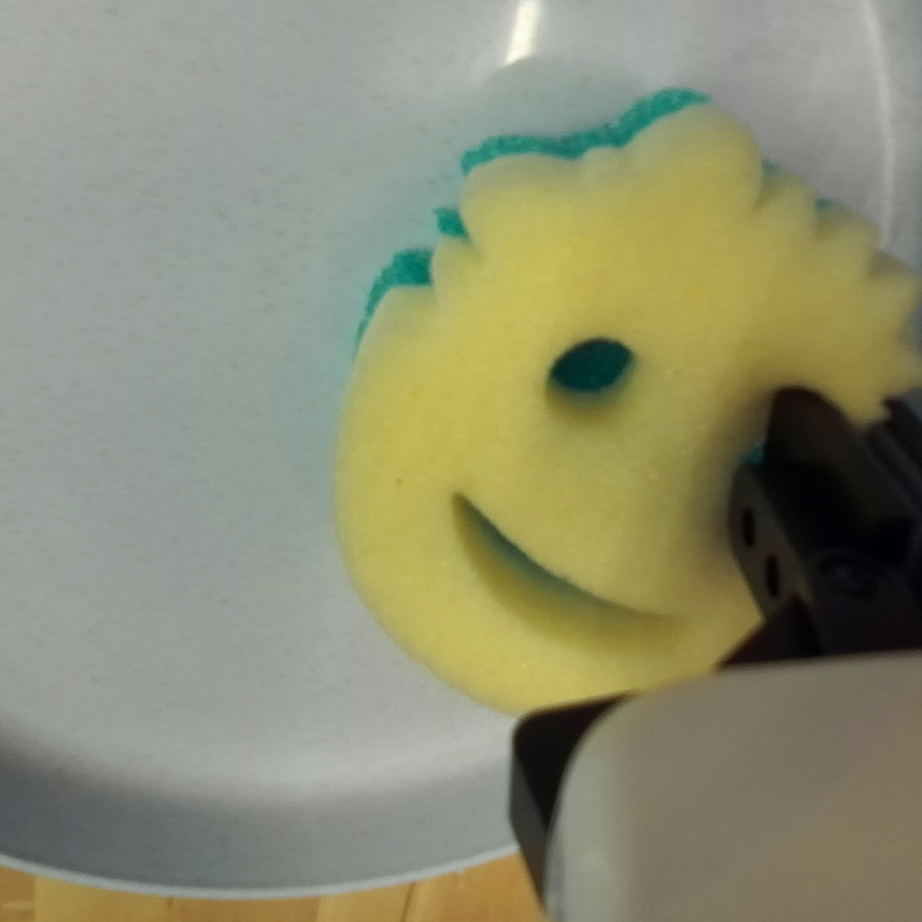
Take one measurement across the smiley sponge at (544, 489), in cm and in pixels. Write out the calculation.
True span: about 9.7 cm
Opposite edges: (420, 662), (776, 171)
Apparent span = sqrt((776 - 420)^2 + (662 - 171)^2) = 606 px
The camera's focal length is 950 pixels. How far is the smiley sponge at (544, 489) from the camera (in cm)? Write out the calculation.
Distance = focal length * true span / apparent span = 950 * 9.7 / 606 = 15.2 cm
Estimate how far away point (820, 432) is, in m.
0.135
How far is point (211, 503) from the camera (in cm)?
18.7
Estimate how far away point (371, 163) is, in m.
0.163
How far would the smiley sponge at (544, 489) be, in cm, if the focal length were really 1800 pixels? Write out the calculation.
Distance = focal length * true span / apparent span = 1800 * 9.7 / 606 = 28.8 cm
